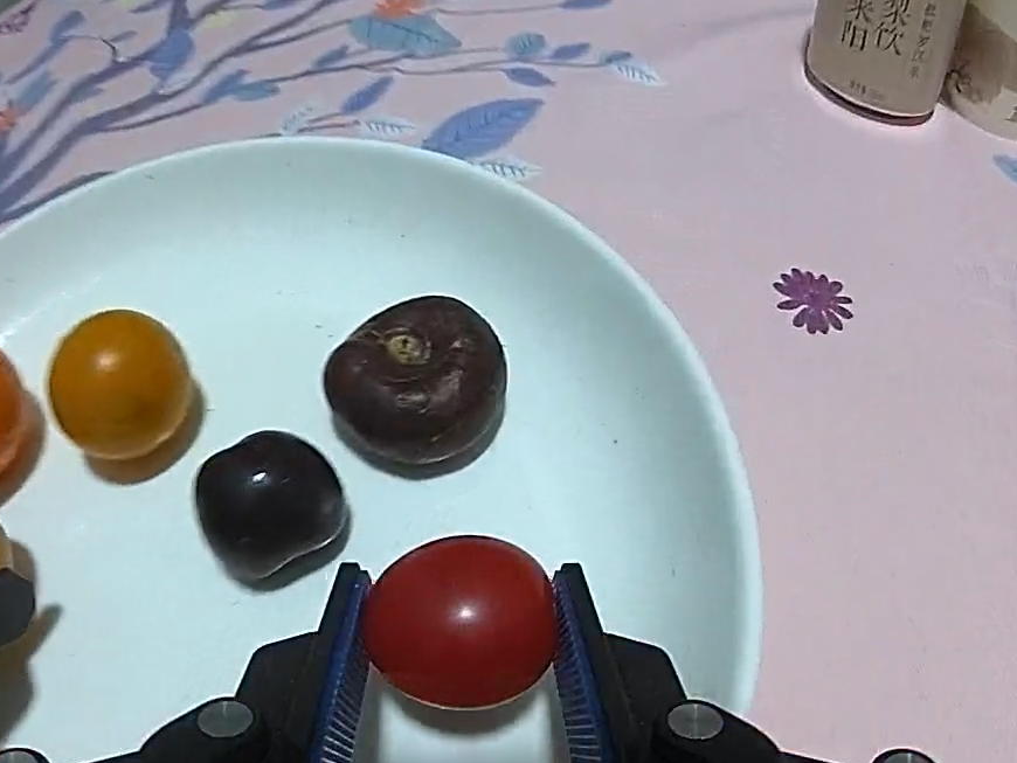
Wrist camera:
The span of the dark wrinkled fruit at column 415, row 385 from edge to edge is 4.0 centimeters.
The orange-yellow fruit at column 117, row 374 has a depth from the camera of 15.5 centimeters.
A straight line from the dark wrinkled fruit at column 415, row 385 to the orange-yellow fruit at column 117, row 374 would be 7.1 centimeters long.
